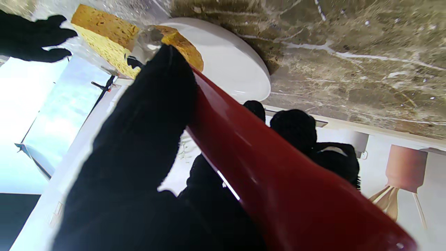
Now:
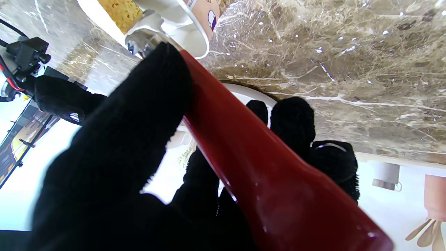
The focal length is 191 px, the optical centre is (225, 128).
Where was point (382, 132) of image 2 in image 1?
[363, 96]
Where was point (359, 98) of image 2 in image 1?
[348, 48]
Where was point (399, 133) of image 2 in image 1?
[380, 97]
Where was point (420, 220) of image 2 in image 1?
[380, 187]
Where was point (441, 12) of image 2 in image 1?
out of view
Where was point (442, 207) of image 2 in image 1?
[401, 176]
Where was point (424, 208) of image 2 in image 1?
[385, 176]
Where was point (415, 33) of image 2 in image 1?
out of view
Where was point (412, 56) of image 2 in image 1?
out of view
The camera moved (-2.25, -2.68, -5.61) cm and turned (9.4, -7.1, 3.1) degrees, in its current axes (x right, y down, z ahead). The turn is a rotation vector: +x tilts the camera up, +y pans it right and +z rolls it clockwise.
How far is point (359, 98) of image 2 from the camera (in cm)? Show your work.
Same point in image 1: (348, 48)
Lens distortion: small
Without the rotation = (348, 48) rotated by (-9.4, 7.1, -3.1) degrees = (372, 70)
Parallax in y = 70 − 98 = -28 px
Pixels from centre = 70 − 128 = -58 px
Depth = (focal length × move down − pixels from centre × move ahead) / parallax = (191 × (-2.68) − (-58) × (-5.61)) / (-28) = (-511.88 − 325.38) / (-28) = -837.26 / (-28) = 29.9 cm
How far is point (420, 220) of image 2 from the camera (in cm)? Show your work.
Same point in image 1: (380, 187)
Lens distortion: too large to triangulate
Depth ≈ 42.0 cm
